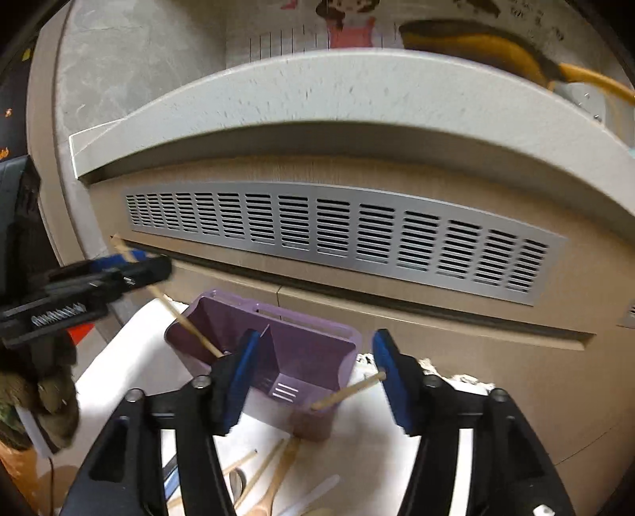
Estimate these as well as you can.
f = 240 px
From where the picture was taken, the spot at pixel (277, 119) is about 0.154 metres away.
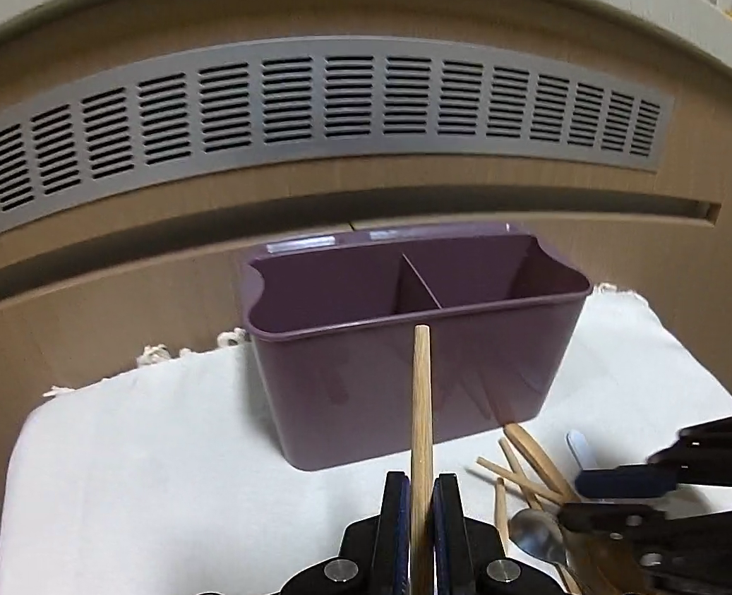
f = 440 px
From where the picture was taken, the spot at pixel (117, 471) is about 0.233 metres away.
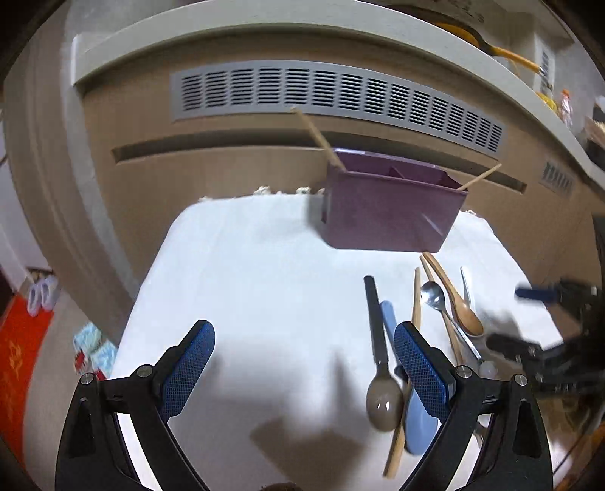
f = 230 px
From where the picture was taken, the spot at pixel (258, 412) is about 0.146 metres away.
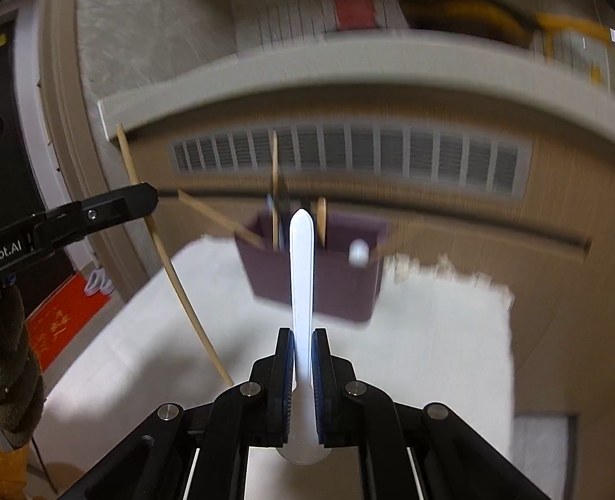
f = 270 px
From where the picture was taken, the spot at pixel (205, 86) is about 0.322 metres away.
